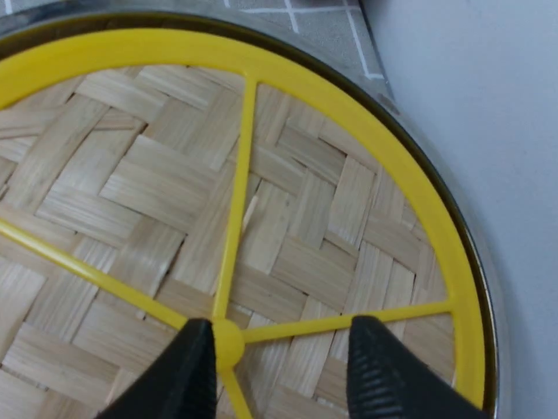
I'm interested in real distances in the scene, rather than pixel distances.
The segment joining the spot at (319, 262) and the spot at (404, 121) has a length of 7.8 cm.
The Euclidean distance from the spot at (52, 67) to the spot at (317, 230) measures 11.6 cm.
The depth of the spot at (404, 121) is 23.6 cm.
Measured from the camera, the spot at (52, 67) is 19.1 cm away.
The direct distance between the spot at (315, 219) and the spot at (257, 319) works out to 4.7 cm.
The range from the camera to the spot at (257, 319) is 19.0 cm.
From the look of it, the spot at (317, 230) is 20.9 cm from the camera.
